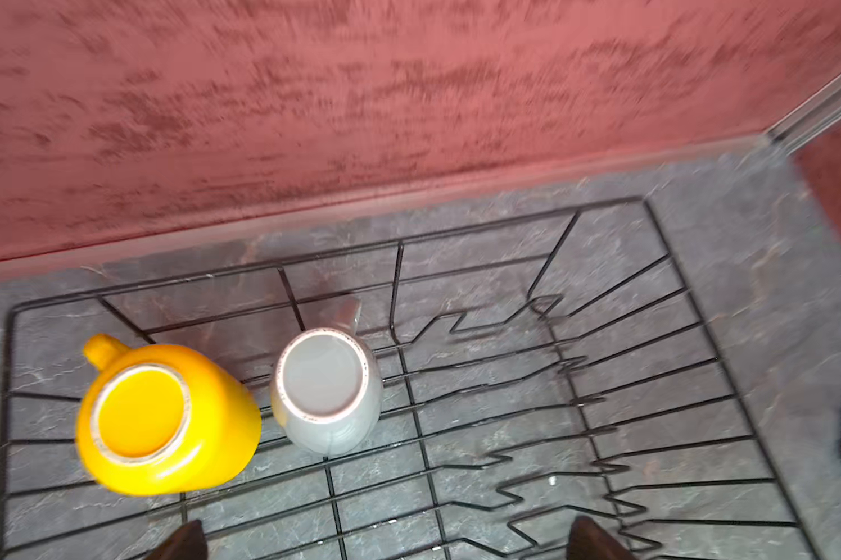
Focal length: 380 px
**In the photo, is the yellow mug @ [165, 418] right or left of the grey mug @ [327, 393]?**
Left

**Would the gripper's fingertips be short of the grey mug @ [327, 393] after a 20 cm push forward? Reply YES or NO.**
NO

